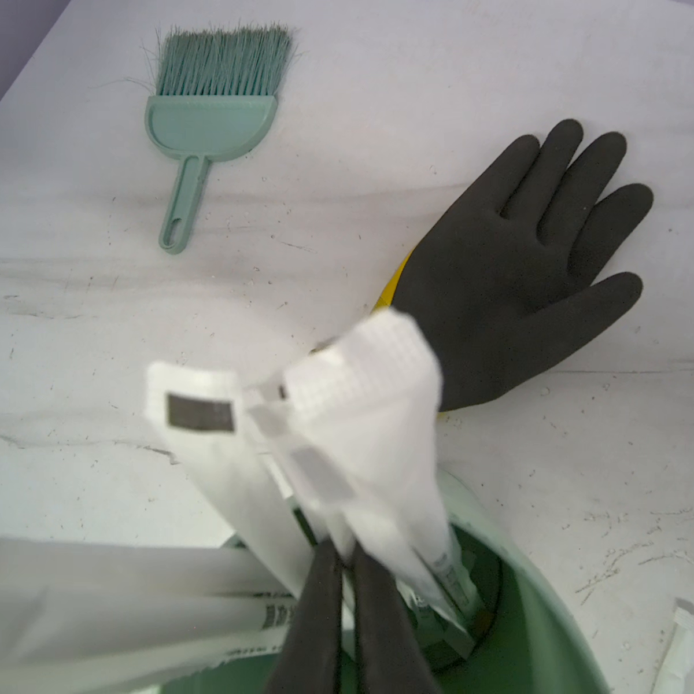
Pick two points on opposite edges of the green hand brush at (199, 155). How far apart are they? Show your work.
Physical size ≈ 19.3 cm
Endpoints: (176, 253), (230, 31)
Size in pixels = √((230 - 176)² + (253 - 31)²) = 228 px
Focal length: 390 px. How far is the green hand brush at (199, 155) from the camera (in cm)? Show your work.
Depth = focal length × physical size / size in pixels = 390 × 19.3 / 228 = 33.0 cm
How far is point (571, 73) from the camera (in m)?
0.275
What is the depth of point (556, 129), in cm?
24.7
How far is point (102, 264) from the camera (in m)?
0.323
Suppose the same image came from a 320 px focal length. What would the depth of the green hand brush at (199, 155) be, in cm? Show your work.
Depth = focal length × physical size / size in pixels = 320 × 19.3 / 228 = 27.1 cm
